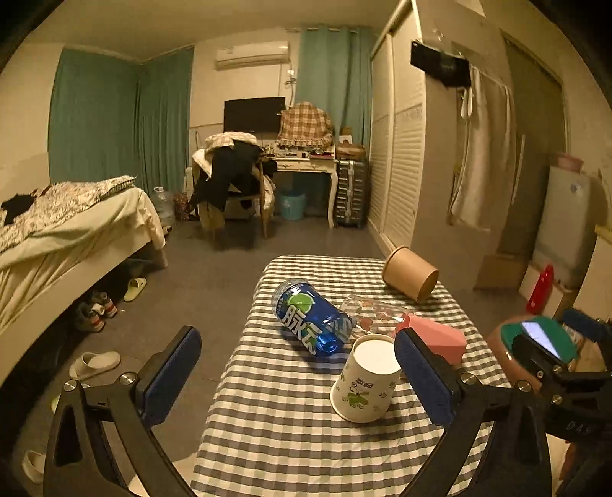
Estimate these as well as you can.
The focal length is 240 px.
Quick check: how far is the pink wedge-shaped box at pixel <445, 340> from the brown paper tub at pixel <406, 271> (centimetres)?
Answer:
17.6 centimetres.
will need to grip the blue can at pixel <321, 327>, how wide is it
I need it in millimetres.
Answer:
61 millimetres.
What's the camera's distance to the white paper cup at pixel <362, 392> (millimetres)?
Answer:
191 millimetres.
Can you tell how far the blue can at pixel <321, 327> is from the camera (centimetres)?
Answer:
26.6 centimetres.
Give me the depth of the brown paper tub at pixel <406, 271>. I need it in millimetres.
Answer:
399 millimetres.
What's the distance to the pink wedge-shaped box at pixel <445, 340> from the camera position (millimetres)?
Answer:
244 millimetres.
